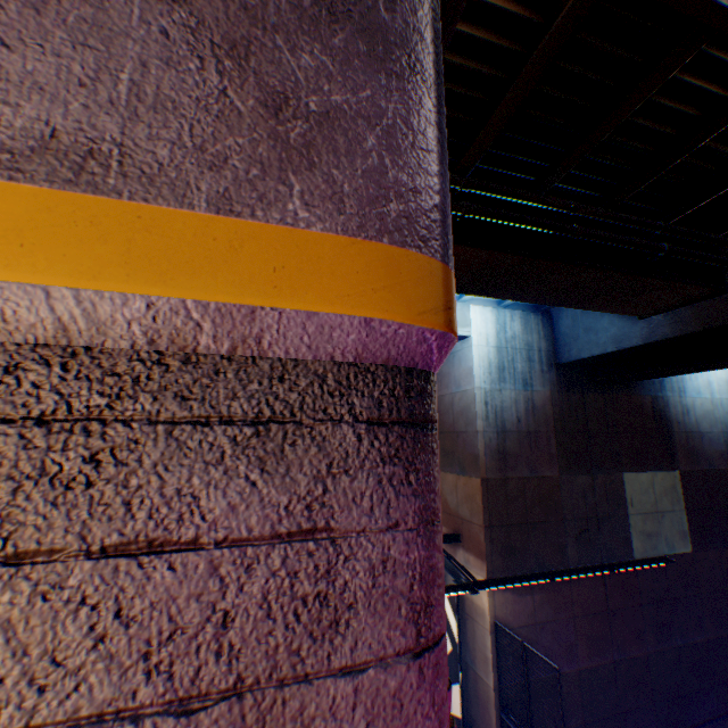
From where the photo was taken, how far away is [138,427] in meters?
1.13

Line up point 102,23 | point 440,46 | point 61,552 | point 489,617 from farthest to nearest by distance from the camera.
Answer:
point 489,617 > point 440,46 > point 102,23 > point 61,552

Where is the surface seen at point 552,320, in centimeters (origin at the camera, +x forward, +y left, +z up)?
(1414, -731, 170)

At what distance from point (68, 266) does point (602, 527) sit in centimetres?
1642

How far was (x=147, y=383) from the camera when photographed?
116 cm

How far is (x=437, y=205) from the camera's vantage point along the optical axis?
1668 millimetres

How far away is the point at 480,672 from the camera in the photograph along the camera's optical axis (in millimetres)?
11422

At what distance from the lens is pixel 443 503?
1416 cm

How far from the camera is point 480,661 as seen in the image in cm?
1145

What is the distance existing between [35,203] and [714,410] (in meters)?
22.3

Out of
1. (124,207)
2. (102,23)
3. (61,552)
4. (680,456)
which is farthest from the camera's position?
(680,456)

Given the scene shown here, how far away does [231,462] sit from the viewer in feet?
3.92

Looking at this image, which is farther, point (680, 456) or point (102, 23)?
point (680, 456)

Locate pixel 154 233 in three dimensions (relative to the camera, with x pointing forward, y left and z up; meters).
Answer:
(1.20, 0.69, 0.43)

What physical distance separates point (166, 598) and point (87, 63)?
5.78ft

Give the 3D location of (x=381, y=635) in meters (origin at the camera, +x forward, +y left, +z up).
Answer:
(1.24, -0.06, -0.92)

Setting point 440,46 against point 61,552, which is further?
point 440,46

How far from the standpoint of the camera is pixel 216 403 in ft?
3.98

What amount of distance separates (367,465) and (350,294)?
2.10 ft

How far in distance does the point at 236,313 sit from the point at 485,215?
6597mm

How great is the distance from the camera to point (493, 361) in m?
13.0

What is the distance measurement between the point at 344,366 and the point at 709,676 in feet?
67.8

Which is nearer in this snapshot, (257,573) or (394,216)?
(257,573)
